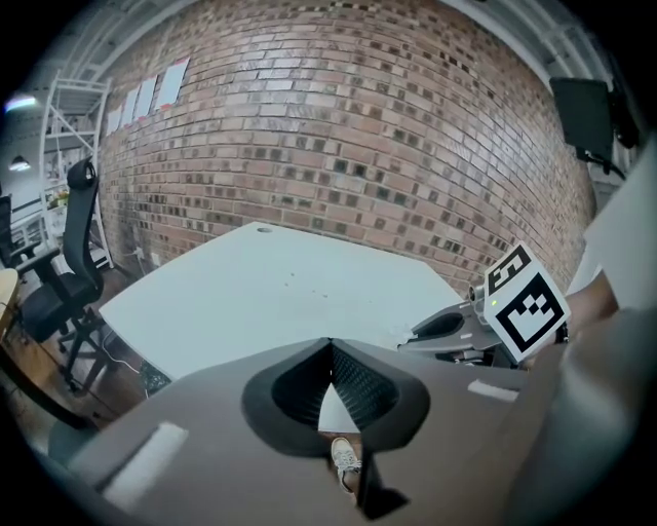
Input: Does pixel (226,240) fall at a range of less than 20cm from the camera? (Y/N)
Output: N
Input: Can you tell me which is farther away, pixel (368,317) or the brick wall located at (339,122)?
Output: Farther: the brick wall located at (339,122)
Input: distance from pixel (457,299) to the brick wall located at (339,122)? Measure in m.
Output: Best guess: 0.736m.
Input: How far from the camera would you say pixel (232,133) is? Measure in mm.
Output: The depth is 477mm.
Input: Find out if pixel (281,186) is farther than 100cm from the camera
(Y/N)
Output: N
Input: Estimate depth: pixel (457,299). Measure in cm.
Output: Its depth is about 39.1cm.
